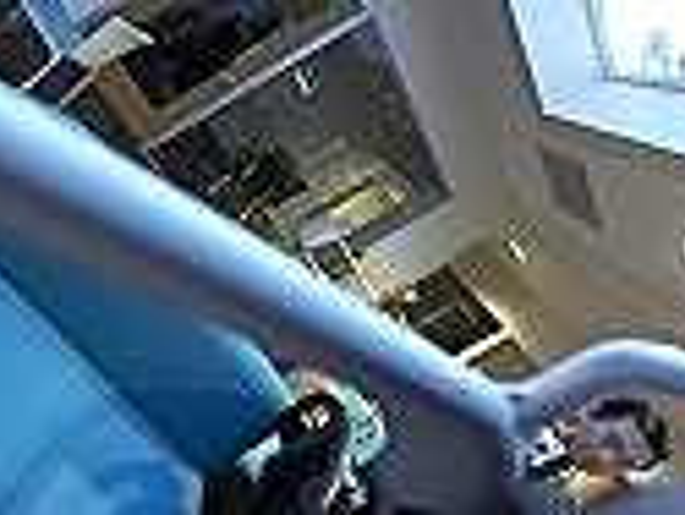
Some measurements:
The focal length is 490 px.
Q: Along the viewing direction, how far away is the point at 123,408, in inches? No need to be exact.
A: 48 inches
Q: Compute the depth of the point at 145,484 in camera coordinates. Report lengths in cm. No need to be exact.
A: 113 centimeters
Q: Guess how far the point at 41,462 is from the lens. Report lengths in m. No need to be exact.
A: 0.92 meters
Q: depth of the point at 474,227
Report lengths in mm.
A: 4626 millimeters
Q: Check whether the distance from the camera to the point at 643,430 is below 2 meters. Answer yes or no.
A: yes
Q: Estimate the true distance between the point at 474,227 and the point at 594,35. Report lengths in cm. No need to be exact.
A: 182 centimeters
